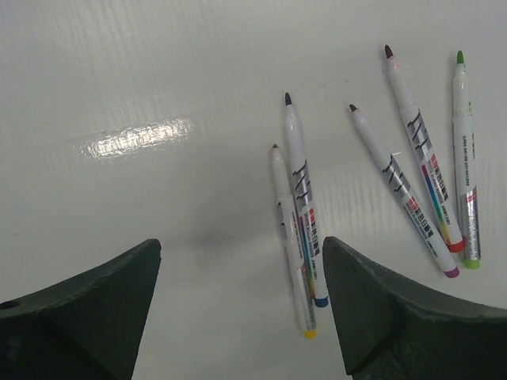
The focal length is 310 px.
Question: Name the side of the yellow cap at (310,334) where the purple cap at (453,273) isn't, left or right.
[A] right [B] left
Answer: B

Question: After spinning the image half a turn, is the white pen at (384,160) on the left-hand side?
[A] no [B] yes
Answer: B

Question: Counting the blue cap at (321,302) and the purple cap at (453,273), how many lie further left in the image than the purple cap at (453,273): one or none?
[A] none [B] one
Answer: B

Question: Which way would you flick the green cap at (472,264), left or right from the camera's view, to widen its gap to the white pen at (384,160)?
[A] right [B] left
Answer: A

Question: An arrow in the image starts at the blue cap at (321,302) and ends at the green cap at (472,264). Ignoring vertical movement, which way does it point, right or left?
[A] left [B] right
Answer: B

